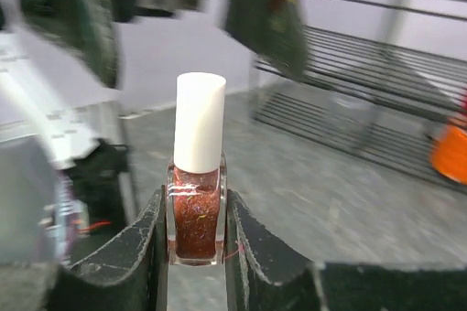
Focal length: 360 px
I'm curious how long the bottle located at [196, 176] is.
2.5 in
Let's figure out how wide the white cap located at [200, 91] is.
0.6 in
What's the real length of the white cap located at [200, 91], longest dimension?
1.2 in
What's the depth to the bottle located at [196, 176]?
4.6 in
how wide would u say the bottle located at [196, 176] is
0.8 in
